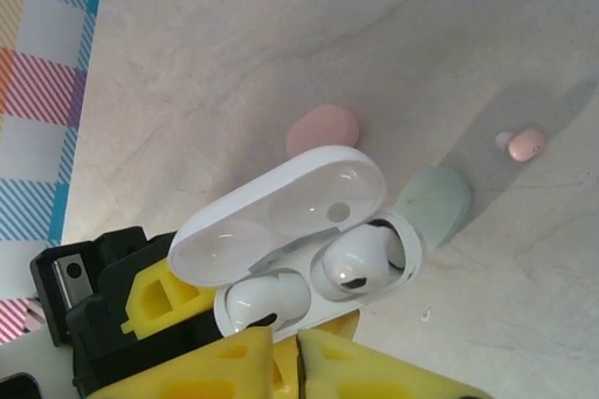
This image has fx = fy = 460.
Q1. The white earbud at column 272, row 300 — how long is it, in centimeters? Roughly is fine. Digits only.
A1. 2

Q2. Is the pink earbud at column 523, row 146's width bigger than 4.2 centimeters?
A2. no

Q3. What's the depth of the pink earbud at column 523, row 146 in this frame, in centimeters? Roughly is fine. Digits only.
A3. 28

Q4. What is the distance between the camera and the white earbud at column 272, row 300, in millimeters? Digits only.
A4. 121

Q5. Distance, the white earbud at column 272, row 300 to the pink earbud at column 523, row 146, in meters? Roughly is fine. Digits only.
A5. 0.22

